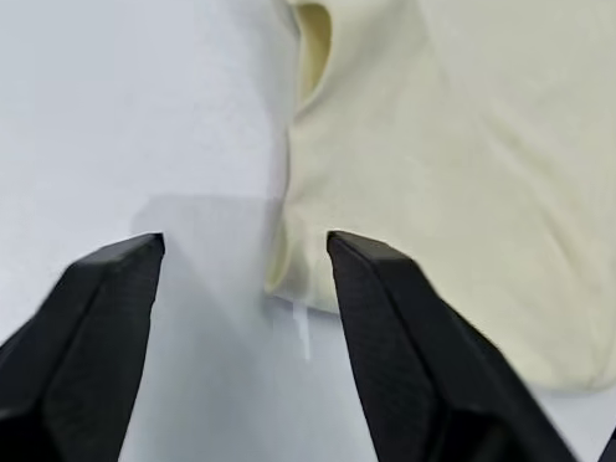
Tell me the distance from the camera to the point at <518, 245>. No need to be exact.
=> Approximately 17 cm.
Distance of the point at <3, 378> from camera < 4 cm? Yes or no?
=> No.
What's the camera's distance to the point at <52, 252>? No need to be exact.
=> Approximately 9 cm.
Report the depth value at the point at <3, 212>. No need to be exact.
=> Approximately 9 cm.
